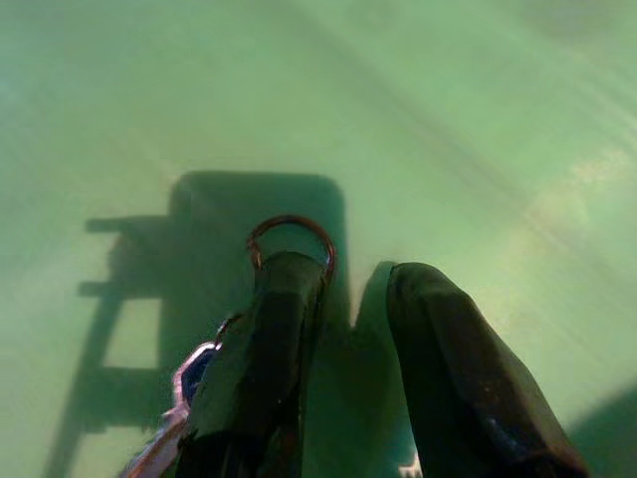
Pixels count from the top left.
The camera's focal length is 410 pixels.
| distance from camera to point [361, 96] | 0.123 m |
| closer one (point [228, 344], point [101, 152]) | point [228, 344] |
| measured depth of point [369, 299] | 0.109 m |
